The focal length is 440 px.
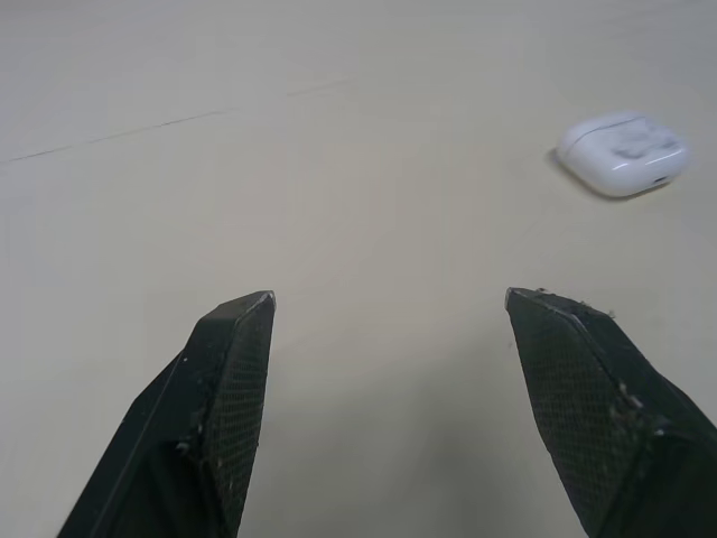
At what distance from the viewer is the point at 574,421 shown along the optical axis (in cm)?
7.3

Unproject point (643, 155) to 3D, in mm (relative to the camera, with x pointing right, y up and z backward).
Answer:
(120, 46, -183)

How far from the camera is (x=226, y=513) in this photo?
0.066m

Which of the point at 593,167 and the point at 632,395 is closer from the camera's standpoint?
the point at 632,395

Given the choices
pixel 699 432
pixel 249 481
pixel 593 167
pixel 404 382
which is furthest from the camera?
pixel 593 167

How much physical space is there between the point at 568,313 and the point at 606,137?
151 mm

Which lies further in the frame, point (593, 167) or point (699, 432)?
point (593, 167)

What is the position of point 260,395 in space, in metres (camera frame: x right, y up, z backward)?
(-0.019, -0.026, -0.088)

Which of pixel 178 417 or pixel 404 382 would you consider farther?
pixel 404 382

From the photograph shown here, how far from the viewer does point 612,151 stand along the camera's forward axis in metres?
0.185

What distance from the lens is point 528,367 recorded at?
0.301ft

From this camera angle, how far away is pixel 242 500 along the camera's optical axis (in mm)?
73

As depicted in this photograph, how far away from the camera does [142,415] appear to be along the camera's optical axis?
0.061 metres

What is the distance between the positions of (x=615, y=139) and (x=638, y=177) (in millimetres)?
23

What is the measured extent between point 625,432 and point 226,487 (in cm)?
5.7

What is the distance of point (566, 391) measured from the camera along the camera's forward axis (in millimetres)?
76

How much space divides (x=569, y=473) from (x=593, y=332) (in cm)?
2.5

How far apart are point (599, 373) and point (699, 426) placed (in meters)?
0.013

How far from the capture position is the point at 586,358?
2.68 inches

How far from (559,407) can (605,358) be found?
1.7 cm

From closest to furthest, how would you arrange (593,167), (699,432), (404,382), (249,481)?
(699,432), (249,481), (404,382), (593,167)

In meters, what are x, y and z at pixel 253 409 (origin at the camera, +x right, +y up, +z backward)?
(-0.019, -0.026, -0.081)

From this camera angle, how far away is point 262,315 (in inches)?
3.61
